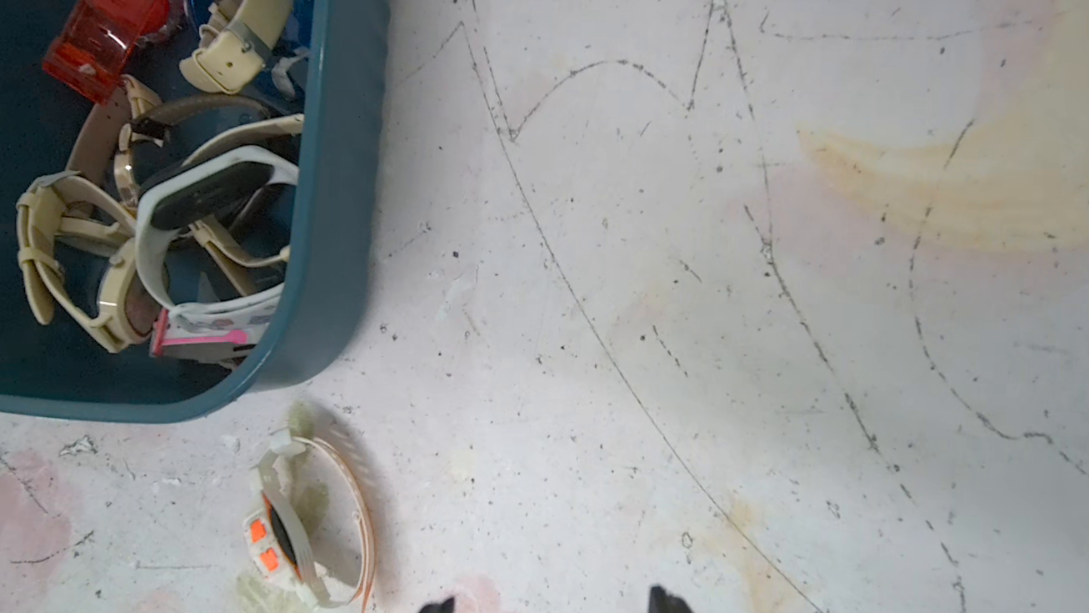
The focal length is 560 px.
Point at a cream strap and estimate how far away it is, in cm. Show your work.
Pixel: (250, 8)
Edge pixels: (209, 16), (276, 40)
Apparent size = √((276 − 209)² + (40 − 16)²) = 71 px
Actual size ≈ 2.7 cm
Distance from the camera = focal length × actual size / apparent size = 560 × 2.7 / 71 = 21.3 cm
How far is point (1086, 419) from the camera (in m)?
0.182
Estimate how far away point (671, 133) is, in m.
0.219
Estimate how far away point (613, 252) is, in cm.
21.9
